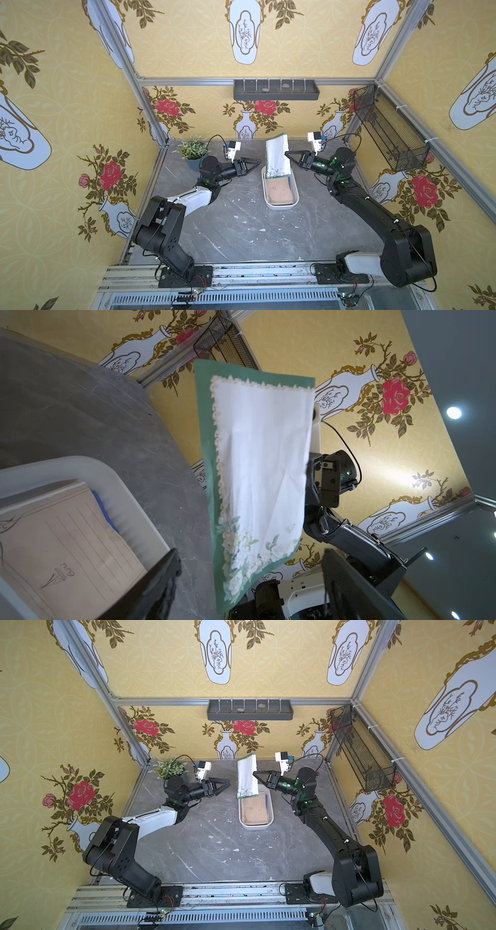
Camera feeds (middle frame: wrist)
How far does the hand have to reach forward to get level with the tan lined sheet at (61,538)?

98 millimetres

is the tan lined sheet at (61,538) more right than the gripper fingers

nope

